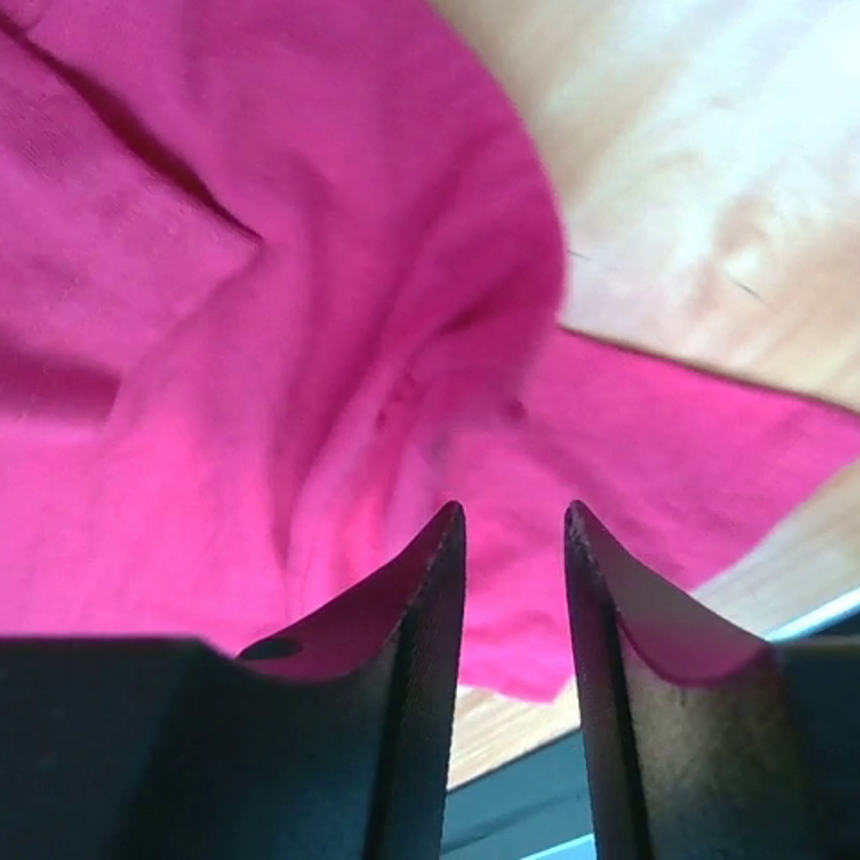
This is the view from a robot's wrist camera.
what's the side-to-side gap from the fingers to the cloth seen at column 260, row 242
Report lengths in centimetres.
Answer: 5.5 cm left, roughly.
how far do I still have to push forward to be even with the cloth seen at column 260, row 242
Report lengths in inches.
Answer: About 1.8 in, forward only.
